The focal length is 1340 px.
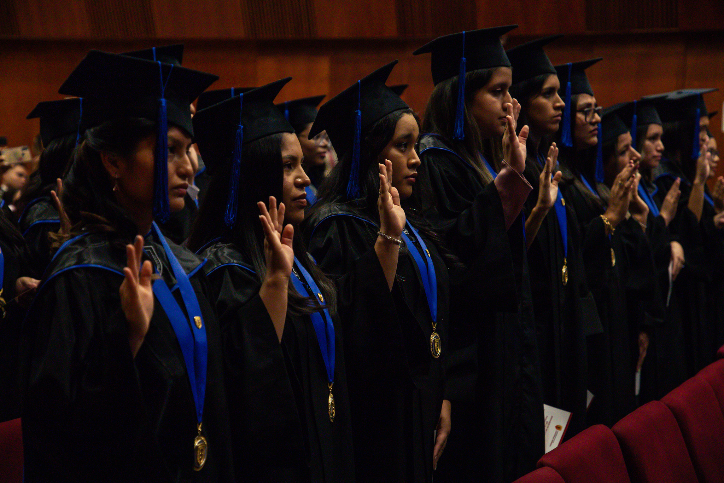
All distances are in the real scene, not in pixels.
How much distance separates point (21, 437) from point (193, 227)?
882mm

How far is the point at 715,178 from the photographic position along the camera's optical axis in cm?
1516

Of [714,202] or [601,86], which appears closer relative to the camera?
[714,202]

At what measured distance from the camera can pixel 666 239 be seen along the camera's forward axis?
28.5 ft

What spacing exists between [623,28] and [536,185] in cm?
829

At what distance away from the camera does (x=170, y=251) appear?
11.8ft

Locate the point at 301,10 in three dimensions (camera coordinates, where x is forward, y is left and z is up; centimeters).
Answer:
(1362, 62, 235)

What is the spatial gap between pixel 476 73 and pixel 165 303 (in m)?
2.75

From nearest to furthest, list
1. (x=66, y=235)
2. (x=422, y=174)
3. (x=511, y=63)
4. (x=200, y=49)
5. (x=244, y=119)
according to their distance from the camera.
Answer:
(x=66, y=235), (x=244, y=119), (x=422, y=174), (x=511, y=63), (x=200, y=49)

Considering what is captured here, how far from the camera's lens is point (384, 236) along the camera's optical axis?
439 centimetres

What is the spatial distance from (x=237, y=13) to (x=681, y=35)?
4.78 m

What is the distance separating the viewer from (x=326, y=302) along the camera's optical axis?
4.21 metres

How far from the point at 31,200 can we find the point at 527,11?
8076mm

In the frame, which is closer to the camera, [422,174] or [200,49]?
[422,174]

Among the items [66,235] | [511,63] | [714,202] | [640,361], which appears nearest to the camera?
[66,235]

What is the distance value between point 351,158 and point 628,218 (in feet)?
11.8

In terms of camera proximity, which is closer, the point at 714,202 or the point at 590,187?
the point at 590,187

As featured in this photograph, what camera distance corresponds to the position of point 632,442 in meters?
4.23

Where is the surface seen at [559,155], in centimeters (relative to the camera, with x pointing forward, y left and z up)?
(771, -114, 50)

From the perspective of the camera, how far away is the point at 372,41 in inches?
553

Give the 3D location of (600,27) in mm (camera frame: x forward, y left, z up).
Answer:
(14156, -2524, 2264)

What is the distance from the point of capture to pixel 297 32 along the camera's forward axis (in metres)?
13.7

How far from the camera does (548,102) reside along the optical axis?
6648 millimetres
